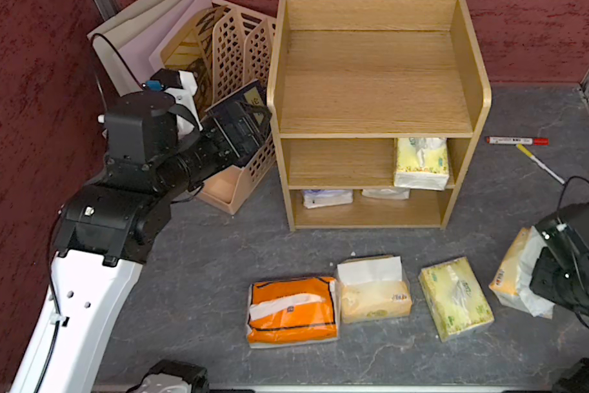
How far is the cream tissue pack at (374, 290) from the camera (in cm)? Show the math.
Real span ≈ 10.8 cm
Edge pixels: (370, 258), (377, 321)
Span in pixels = √((377 - 370)² + (321 - 258)²) = 63 px
Focal length ≈ 470 px
Distance = focal length × real span / span in pixels = 470 × 10.8 / 63 = 80.6 cm
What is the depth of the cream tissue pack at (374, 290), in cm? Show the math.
Real span ≈ 12.8 cm
Edge pixels: (338, 293), (409, 286)
Span in pixels = √((409 - 338)² + (293 - 286)²) = 71 px
Distance = focal length × real span / span in pixels = 470 × 12.8 / 71 = 84.7 cm
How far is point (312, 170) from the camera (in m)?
0.86
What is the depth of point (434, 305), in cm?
83.8
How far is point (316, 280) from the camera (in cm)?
83.0
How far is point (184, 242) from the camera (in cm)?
95.1
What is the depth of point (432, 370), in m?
0.81
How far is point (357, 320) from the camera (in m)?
0.85
